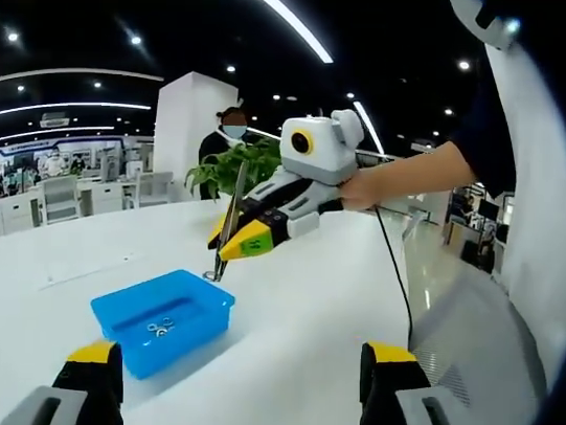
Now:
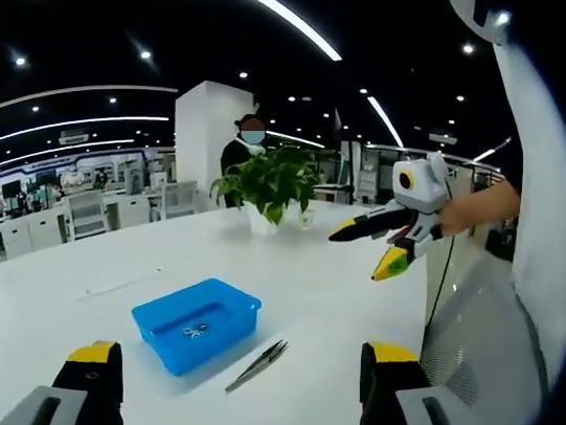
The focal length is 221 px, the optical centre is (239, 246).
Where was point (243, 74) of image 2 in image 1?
[230, 68]
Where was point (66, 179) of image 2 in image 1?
[43, 163]
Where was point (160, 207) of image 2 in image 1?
[134, 196]
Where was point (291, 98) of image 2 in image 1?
[276, 97]
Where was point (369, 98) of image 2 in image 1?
[355, 103]
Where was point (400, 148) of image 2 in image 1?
[380, 154]
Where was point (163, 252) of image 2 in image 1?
[132, 241]
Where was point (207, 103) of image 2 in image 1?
[191, 94]
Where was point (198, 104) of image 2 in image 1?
[182, 94]
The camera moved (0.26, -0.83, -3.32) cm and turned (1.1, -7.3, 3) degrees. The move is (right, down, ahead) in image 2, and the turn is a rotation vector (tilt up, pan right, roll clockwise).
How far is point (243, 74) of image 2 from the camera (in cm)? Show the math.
Match in image 1: (230, 68)
Lens distortion: too large to triangulate
Depth by eye ≈ 283.7 cm
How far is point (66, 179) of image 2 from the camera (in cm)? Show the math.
Match in image 1: (43, 163)
Lens distortion: too large to triangulate
Depth by eye ≈ 398.0 cm
